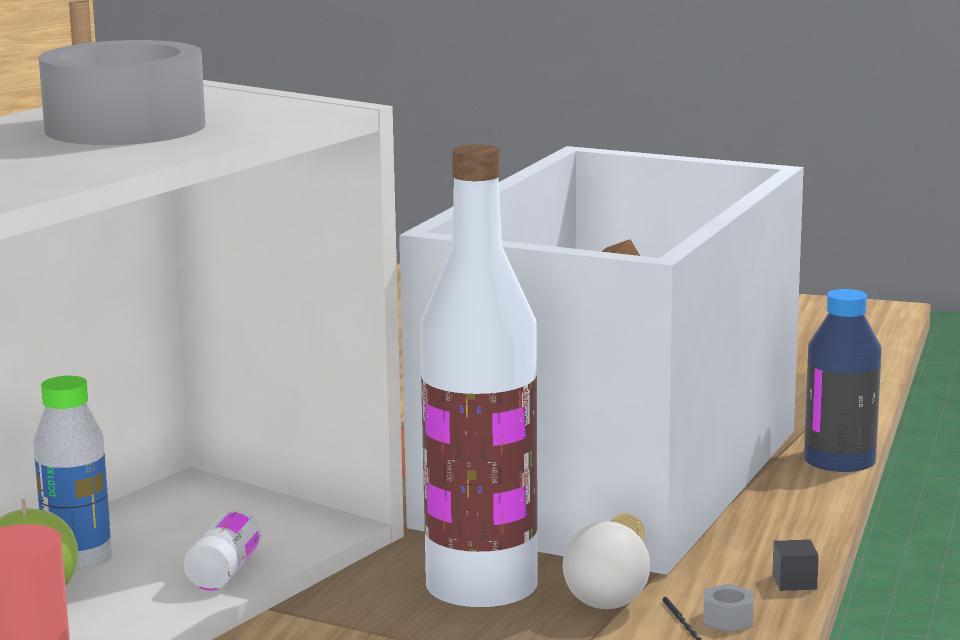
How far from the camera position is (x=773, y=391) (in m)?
1.567

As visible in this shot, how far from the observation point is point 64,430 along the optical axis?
4.382 ft

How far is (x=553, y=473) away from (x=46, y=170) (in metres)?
0.418

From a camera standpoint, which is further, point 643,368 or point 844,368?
point 844,368

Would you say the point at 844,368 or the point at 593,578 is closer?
the point at 593,578

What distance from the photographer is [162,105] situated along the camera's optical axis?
1.252 m

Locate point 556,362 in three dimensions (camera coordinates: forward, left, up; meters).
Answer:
(1.368, -0.052, -0.029)

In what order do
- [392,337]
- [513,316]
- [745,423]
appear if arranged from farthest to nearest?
[745,423] → [392,337] → [513,316]

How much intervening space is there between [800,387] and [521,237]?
1.082 ft

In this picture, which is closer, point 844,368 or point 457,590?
point 457,590

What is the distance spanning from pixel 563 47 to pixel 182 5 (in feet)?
2.633

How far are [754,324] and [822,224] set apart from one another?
2.611 metres

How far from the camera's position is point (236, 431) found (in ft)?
4.924

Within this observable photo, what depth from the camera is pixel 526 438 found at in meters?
1.314

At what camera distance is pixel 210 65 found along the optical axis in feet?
13.800

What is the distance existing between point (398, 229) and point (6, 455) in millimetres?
2866

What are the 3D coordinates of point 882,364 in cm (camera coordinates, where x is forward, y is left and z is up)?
(179.8, -35.9, -4.0)

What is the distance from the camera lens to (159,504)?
4.828 feet

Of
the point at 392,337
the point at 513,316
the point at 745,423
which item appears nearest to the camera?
the point at 513,316

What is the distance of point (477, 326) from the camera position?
1.278m

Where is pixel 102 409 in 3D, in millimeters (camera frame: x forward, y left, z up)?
(1455, 273, -65)

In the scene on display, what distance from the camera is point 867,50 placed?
12.911 ft

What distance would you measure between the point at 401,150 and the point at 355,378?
2795mm
